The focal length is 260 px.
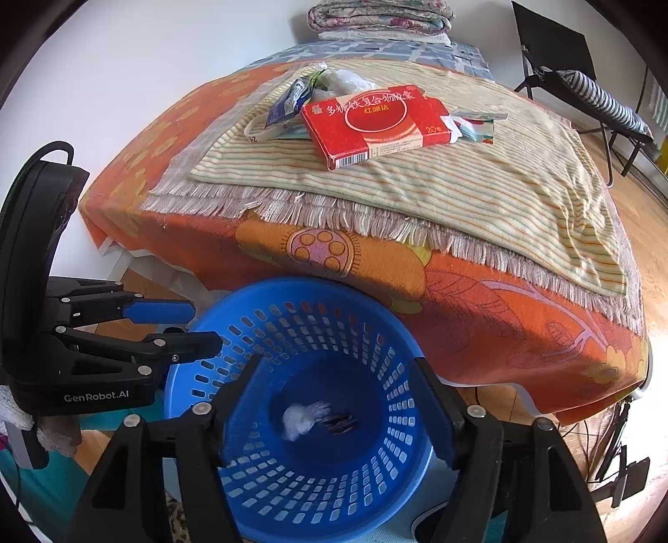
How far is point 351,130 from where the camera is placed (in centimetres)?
20.5

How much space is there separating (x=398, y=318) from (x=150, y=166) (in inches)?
19.10

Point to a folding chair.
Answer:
(558, 43)

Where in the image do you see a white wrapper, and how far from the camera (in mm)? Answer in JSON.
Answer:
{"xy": [469, 123], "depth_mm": 230}

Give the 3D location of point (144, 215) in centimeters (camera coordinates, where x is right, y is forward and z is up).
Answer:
(-25.6, 26.3, 10.1)

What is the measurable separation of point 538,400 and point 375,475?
24.4 cm

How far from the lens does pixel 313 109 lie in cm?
20.6

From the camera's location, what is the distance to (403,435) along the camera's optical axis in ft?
0.735

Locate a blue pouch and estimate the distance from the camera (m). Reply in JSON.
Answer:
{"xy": [288, 104], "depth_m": 0.232}

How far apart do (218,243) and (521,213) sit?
289 millimetres

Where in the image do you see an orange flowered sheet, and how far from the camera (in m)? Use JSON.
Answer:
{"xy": [501, 301], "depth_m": 0.160}

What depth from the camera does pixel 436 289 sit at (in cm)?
16.9

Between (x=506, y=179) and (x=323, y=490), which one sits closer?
(x=506, y=179)

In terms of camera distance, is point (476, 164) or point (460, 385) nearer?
point (476, 164)

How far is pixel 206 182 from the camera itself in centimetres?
25.4

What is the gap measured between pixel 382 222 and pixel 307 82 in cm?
21.4

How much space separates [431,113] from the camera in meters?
0.211

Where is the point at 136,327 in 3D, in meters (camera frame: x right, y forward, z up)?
(-0.555, 0.553, -0.102)

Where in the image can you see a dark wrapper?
[340, 422]

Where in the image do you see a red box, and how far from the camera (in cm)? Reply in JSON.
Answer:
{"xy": [375, 123], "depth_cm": 20.6}

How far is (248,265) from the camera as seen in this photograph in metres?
0.248

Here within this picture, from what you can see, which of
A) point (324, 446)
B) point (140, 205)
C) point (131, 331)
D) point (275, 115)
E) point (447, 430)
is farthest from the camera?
point (131, 331)

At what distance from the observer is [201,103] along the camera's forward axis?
47.1 cm
